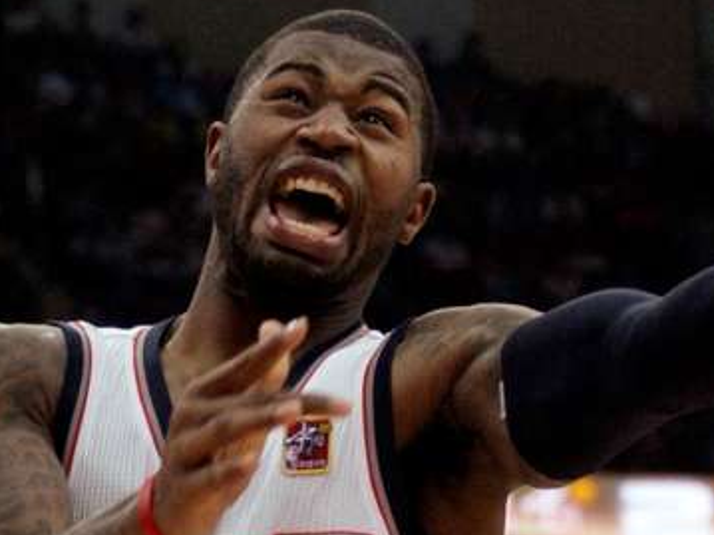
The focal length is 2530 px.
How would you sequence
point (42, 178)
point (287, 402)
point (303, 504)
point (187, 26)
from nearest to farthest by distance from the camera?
point (287, 402) < point (303, 504) < point (42, 178) < point (187, 26)

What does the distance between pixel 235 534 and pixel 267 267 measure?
0.41m

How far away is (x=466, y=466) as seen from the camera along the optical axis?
343 centimetres

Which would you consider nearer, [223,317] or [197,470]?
[197,470]

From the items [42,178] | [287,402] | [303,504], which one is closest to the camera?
[287,402]

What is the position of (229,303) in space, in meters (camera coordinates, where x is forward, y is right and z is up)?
(3.68, -0.19, -0.05)

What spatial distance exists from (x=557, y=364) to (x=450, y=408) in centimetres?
24

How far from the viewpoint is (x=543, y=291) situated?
20.2m

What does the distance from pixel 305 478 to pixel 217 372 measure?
25.1 inches

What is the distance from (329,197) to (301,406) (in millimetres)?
885

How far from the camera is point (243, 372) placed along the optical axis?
277 centimetres

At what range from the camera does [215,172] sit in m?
3.75

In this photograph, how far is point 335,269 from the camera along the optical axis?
3.59 meters

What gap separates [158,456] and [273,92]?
1.87 ft

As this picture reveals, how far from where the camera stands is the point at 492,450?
338 centimetres

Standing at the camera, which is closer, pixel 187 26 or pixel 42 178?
pixel 42 178

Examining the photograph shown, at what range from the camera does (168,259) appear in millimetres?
18426

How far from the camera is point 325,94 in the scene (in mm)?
3664

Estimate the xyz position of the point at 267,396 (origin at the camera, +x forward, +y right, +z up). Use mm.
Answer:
(2759, -98, -141)

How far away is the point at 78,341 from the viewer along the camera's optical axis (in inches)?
144

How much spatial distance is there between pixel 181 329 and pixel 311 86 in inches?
16.0

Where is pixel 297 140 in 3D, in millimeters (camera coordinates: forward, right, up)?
(3607, -85, 181)

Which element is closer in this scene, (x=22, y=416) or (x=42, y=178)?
(x=22, y=416)
